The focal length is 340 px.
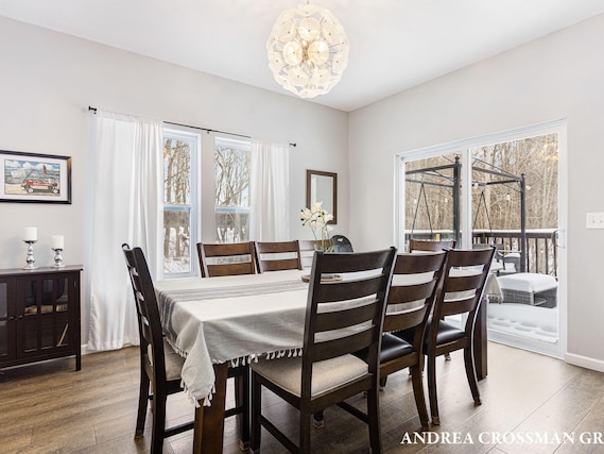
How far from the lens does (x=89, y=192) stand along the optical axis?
10.3 ft

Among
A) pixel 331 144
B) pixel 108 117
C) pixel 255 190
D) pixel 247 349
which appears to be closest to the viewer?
pixel 247 349

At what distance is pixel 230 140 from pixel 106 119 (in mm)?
1229

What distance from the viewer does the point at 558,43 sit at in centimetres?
283

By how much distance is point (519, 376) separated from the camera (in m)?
2.50

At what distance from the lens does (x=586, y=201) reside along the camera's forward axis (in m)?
2.67

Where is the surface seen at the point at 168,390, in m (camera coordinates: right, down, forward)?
(-0.58, 0.71, 1.52)

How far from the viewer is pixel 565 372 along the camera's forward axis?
8.43ft

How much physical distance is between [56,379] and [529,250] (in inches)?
161

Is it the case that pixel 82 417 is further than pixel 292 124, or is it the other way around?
pixel 292 124

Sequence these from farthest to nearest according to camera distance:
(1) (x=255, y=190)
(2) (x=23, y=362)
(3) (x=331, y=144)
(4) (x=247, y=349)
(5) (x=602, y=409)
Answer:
(3) (x=331, y=144)
(1) (x=255, y=190)
(2) (x=23, y=362)
(5) (x=602, y=409)
(4) (x=247, y=349)

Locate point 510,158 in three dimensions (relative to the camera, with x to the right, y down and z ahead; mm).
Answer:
(2050, -669, 3306)

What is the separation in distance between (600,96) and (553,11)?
749mm

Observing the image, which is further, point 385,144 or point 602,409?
point 385,144

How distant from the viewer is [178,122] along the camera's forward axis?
11.7 feet

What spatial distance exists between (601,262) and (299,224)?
2.97 metres

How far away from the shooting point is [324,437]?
1.79 metres

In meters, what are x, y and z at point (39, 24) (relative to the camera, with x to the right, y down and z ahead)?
(-2.17, -1.68, 2.92)

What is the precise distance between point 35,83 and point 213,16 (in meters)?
1.61

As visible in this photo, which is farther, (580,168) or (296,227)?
(296,227)

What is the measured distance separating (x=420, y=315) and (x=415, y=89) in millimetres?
3121

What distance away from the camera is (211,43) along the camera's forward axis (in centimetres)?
312

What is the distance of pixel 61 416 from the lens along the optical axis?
2.06m
